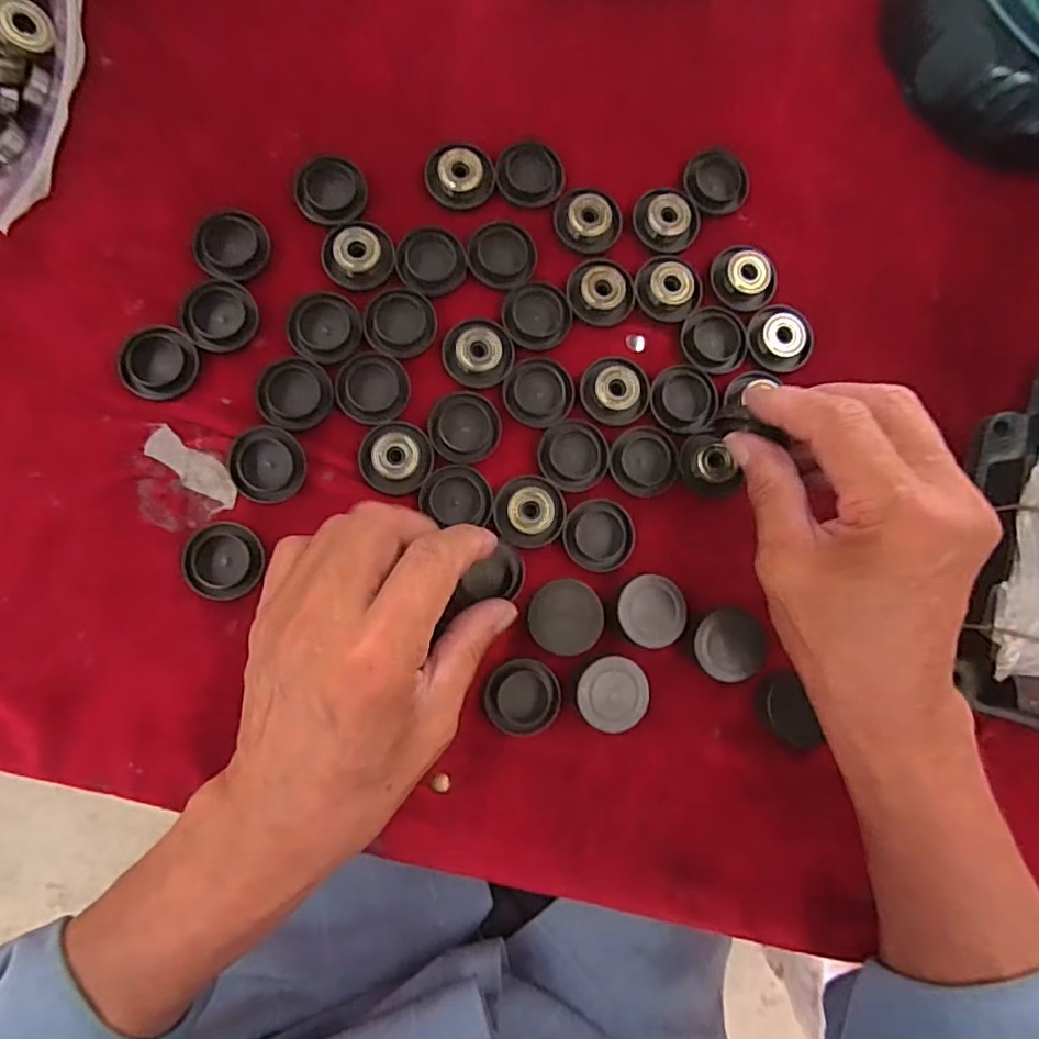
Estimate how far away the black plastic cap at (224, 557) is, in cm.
28.1
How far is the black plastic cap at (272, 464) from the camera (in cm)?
28.4
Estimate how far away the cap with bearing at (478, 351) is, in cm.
29.9
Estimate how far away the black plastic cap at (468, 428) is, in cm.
29.5
